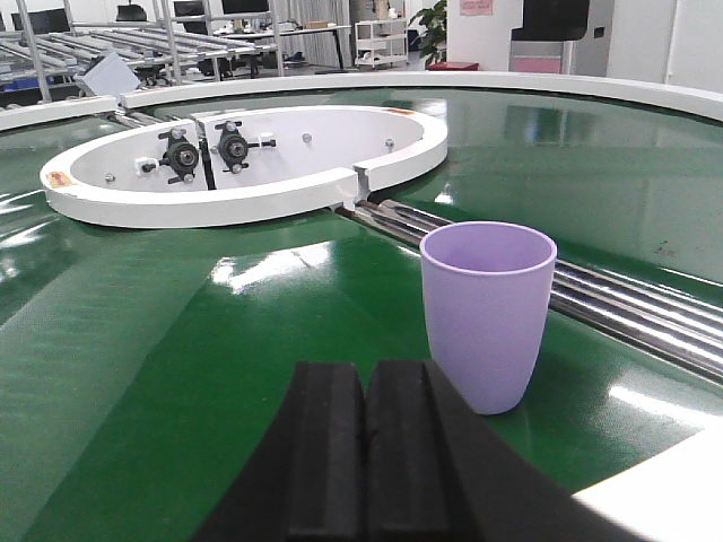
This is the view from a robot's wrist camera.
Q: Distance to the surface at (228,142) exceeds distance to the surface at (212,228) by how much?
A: 46.0 cm
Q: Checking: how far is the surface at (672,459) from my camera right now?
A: 25.9 cm
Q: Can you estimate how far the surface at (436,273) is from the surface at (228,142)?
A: 89.9 cm
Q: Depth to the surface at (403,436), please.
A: 8.8 cm
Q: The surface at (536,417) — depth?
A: 34.3 cm
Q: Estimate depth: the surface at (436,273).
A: 30.8 cm
